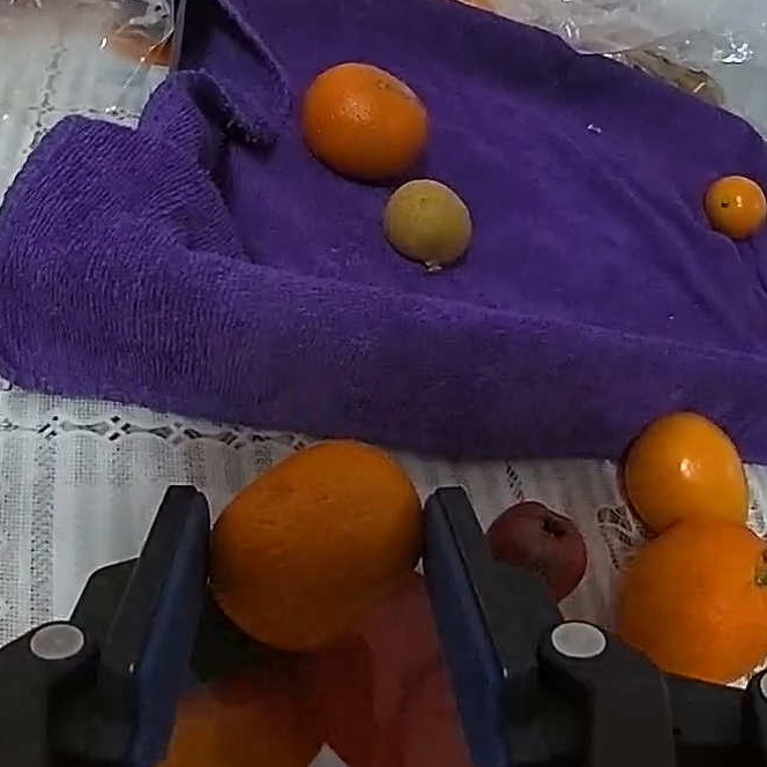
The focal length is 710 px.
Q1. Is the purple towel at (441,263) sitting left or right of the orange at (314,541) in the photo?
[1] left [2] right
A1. 2

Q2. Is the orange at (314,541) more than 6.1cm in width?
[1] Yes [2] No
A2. 2

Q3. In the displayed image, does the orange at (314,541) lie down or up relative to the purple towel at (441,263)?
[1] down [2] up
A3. 1

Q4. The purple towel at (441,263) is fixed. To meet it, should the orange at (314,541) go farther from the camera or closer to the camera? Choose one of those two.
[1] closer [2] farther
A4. 2

